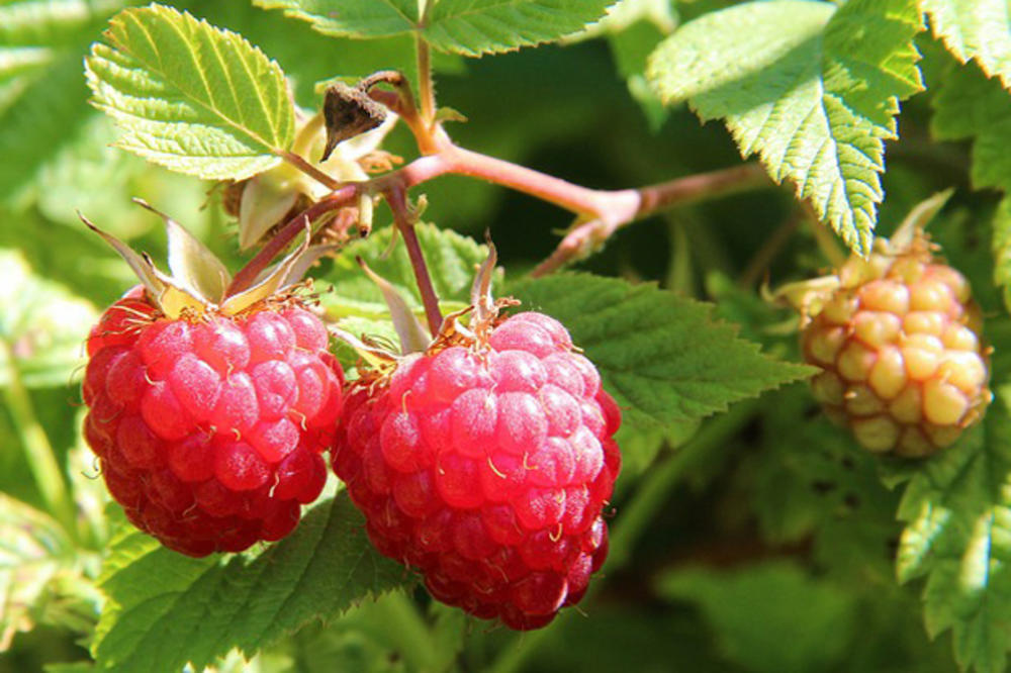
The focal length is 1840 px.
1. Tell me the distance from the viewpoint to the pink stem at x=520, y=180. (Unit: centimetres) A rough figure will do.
about 16 cm
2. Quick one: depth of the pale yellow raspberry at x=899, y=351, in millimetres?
about 161 mm
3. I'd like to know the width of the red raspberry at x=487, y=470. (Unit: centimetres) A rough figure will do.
about 2 cm
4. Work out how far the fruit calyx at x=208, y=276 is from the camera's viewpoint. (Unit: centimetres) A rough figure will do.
about 14 cm
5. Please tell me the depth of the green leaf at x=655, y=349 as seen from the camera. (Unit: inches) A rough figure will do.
about 6 in
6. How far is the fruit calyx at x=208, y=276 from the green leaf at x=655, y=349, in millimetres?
about 39 mm
